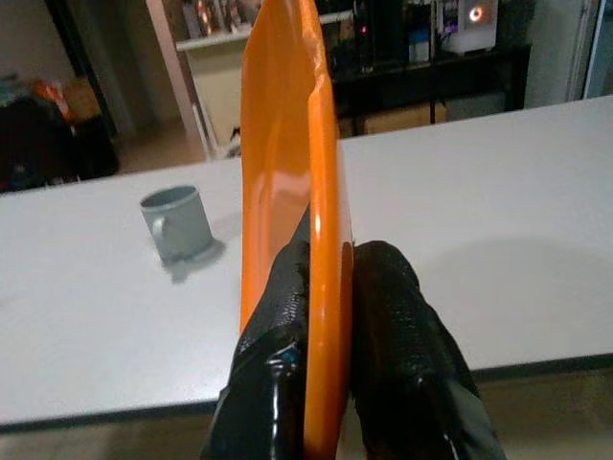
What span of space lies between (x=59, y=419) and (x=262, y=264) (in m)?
0.244

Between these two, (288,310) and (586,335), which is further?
(586,335)

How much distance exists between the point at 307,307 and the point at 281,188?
12.5 cm

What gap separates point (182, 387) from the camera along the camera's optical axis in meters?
0.316

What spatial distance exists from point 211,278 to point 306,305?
0.409 meters

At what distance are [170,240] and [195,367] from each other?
0.643ft

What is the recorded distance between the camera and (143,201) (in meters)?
0.511

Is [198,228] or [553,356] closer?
[553,356]

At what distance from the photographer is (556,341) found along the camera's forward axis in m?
0.298

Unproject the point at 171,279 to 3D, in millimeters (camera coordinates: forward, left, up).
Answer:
(468, 163, -61)

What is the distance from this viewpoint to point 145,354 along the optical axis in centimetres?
36.0

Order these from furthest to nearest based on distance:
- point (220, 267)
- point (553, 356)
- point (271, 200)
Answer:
point (220, 267) → point (553, 356) → point (271, 200)

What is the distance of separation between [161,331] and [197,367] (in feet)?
0.247

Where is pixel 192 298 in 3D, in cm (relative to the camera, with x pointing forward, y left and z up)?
(42.7, 12.6, -7.7)

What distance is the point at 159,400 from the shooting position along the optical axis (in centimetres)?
30.9

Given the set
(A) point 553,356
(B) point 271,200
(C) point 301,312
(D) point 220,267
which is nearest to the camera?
(C) point 301,312

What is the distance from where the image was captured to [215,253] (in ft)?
1.661

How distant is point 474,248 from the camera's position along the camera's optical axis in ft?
1.378

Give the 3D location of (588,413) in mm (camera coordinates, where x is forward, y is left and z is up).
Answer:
(956, -683, -450)

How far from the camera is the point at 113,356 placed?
364 millimetres

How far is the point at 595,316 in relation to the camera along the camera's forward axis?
1.024ft

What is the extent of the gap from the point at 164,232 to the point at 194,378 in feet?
0.685

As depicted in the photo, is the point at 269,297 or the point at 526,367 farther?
the point at 526,367
